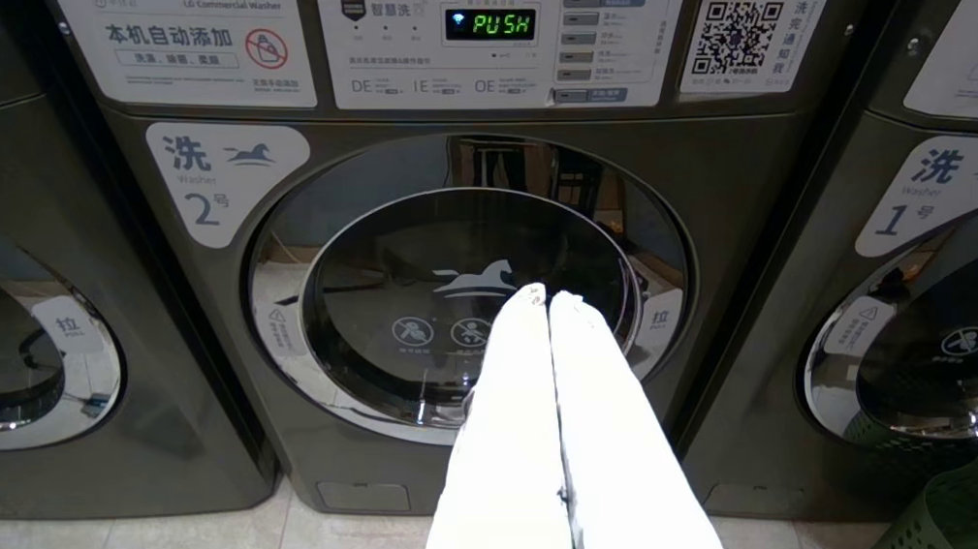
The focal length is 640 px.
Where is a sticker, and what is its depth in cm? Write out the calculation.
Pixel: (175, 49)
Edge pixels: (82, 52), (306, 52)
Apparent size = 306 - 82 = 224 px
Actual size ≈ 18.2 cm
Depth = focal length · actual size / apparent size = 640 · 18.2 / 224 = 52.0 cm
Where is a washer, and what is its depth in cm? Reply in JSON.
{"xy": [47, 388], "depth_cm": 88.5}
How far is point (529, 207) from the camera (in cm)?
66.5
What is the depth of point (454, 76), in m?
0.528
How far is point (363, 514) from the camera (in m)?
1.230
